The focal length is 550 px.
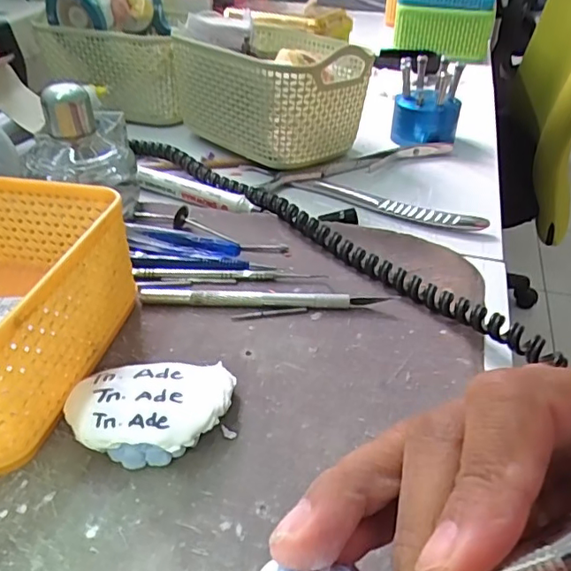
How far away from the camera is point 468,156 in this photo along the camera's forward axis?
488 mm

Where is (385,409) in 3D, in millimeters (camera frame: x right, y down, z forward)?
(45, 56, 246)

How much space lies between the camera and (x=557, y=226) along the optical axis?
106.7 cm

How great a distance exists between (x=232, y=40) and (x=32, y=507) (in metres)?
0.41

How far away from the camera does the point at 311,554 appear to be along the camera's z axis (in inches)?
4.54

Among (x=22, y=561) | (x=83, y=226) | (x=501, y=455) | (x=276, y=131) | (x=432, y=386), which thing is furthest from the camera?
(x=276, y=131)

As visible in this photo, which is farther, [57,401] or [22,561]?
[57,401]

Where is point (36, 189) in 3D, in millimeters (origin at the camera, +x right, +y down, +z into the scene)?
(-130, -50, 285)

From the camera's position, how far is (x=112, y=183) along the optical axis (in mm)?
398

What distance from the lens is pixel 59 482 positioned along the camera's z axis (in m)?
0.21

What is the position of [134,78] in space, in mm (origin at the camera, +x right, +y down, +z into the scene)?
(-137, -188, 496)

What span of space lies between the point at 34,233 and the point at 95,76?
10.61 inches

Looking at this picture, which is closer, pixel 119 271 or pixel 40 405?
pixel 40 405

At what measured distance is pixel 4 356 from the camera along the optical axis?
19.7 centimetres

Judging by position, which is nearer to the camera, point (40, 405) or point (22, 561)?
point (22, 561)

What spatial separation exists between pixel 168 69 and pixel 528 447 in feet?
1.51

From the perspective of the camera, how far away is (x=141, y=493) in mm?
211

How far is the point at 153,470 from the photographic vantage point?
0.716 feet

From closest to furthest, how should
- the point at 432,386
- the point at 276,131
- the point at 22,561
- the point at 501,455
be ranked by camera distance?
1. the point at 501,455
2. the point at 22,561
3. the point at 432,386
4. the point at 276,131

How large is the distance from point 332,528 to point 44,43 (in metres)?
0.54

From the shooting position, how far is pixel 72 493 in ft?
0.69

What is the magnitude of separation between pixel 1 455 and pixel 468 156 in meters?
0.43
